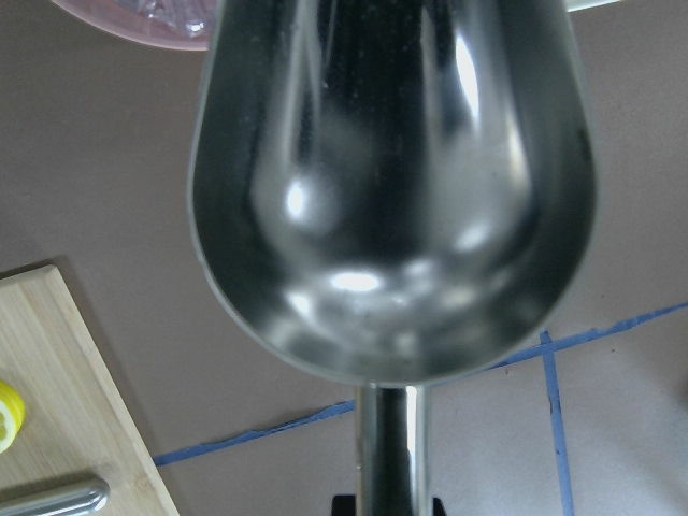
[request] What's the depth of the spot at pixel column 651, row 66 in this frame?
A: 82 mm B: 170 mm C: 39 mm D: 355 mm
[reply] D: 355 mm
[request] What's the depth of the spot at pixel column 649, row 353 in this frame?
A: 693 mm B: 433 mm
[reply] B: 433 mm
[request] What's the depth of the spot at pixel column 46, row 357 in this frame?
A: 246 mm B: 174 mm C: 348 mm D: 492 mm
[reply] C: 348 mm
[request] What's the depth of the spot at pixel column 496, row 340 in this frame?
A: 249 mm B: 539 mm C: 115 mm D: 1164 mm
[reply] C: 115 mm
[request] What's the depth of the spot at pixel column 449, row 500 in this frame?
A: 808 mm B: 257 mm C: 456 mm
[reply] C: 456 mm
